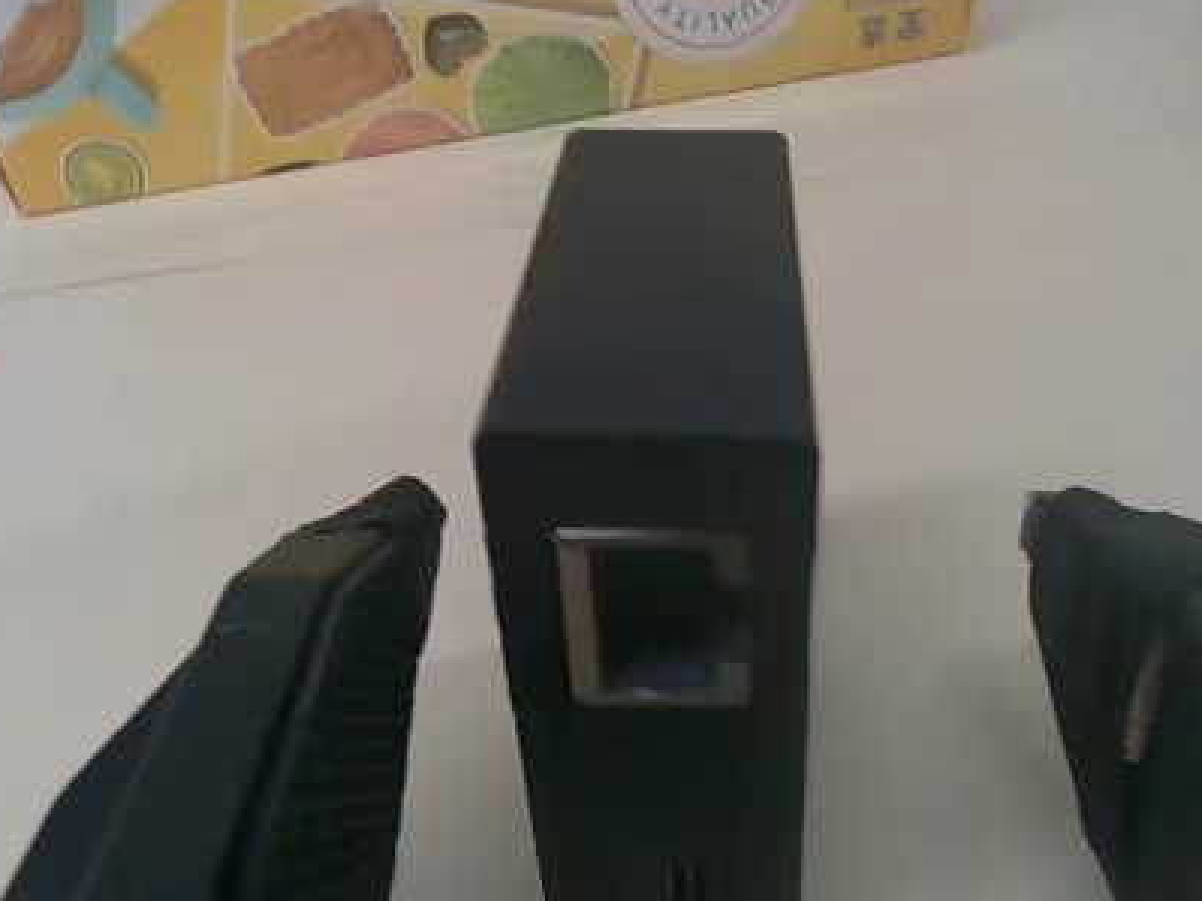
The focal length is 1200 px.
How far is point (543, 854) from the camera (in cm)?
9.0
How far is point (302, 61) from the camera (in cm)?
24.5
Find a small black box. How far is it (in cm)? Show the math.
Position in the image: (649, 444)
Opposite edges: (492, 568), (811, 568)
Size in the image = 811 − 492 = 319 px
Actual size ≈ 2.1 cm
Distance = focal length × actual size ÷ size in the image = 1200 × 2.1 ÷ 319 = 7.9 cm
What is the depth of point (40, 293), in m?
0.226
